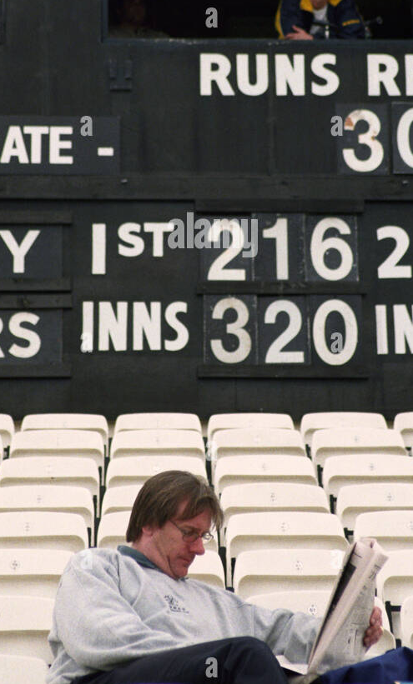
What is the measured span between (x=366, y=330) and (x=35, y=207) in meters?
2.58

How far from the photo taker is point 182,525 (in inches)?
167

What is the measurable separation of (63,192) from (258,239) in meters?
1.46

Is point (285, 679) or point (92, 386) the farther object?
point (92, 386)

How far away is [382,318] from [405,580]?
176 inches

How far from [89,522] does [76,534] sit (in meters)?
0.56

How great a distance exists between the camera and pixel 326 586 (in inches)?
221

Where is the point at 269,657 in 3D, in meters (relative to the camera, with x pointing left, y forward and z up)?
(-0.18, 3.92, -0.90)

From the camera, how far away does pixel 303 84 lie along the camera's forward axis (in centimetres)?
1009

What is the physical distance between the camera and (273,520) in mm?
6305

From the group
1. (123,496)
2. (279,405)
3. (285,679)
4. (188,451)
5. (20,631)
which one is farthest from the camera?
(279,405)

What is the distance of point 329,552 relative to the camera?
19.1 feet

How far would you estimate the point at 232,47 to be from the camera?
33.2 ft

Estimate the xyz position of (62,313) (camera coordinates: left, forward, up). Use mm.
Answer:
(1041, 9905, 206)

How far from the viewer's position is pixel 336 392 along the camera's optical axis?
32.4ft

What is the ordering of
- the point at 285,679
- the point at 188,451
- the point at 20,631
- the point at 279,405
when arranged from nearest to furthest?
the point at 285,679, the point at 20,631, the point at 188,451, the point at 279,405

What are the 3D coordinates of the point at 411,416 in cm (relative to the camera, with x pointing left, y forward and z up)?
(-142, 946, -52)

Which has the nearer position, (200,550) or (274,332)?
(200,550)

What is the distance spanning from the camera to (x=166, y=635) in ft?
13.3

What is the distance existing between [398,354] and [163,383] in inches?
67.8

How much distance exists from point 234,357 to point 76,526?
150 inches

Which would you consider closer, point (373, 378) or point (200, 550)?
point (200, 550)

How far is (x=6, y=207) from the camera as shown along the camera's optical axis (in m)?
9.93
